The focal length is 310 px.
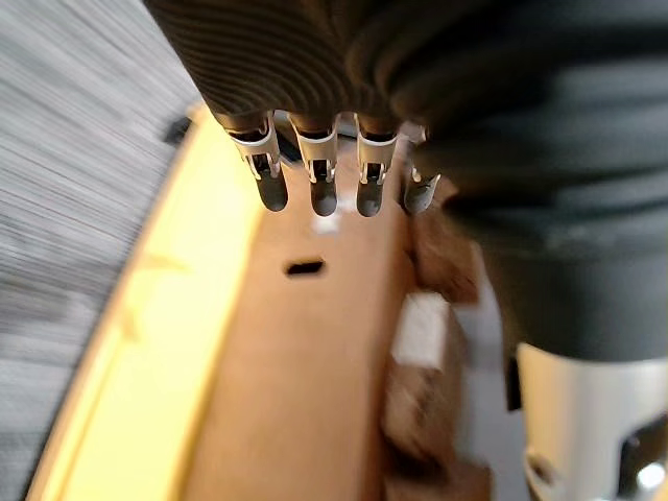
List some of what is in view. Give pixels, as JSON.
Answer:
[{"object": "brown cardboard box", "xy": [304, 386]}, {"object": "yellow shelf board", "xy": [177, 343]}]

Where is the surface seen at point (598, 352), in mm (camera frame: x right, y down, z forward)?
(43, 15, 53)

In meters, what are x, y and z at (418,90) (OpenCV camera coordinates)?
(0.014, -0.032, 0.059)

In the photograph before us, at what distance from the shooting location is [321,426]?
13.64 inches

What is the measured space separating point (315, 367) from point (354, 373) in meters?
0.05

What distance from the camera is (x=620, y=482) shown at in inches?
2.24

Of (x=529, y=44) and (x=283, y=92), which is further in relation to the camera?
(x=283, y=92)

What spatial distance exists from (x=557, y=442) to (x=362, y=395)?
296 millimetres

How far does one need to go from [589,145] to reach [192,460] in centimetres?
53.6

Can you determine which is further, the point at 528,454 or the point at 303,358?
the point at 303,358

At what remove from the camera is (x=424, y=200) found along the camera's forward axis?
160 mm

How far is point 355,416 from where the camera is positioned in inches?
13.04

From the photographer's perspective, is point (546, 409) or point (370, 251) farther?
point (370, 251)

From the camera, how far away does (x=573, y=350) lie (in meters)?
0.06

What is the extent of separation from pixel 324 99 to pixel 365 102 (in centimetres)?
1.1

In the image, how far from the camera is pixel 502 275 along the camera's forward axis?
0.06 metres

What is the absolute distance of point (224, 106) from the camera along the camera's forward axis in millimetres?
91

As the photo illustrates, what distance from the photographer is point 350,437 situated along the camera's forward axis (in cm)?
32.8
